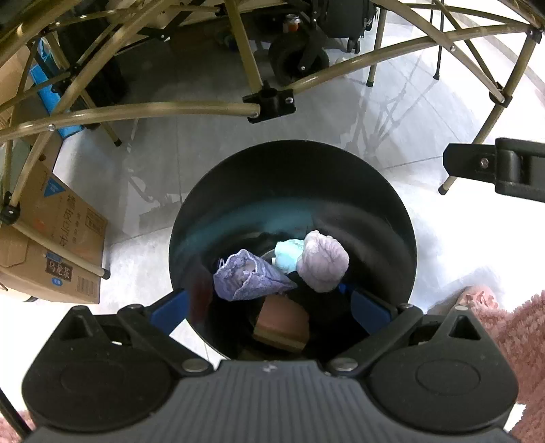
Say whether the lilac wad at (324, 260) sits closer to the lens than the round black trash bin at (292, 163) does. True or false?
false
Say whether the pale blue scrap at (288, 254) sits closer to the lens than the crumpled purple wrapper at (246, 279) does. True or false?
false
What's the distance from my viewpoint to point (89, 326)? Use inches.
approx. 2.7 inches
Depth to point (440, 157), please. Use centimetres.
approx. 56.9 centimetres
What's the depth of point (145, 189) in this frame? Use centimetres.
approx. 59.0 centimetres
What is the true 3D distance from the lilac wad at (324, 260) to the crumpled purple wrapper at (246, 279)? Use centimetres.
approx. 11.6 centimetres
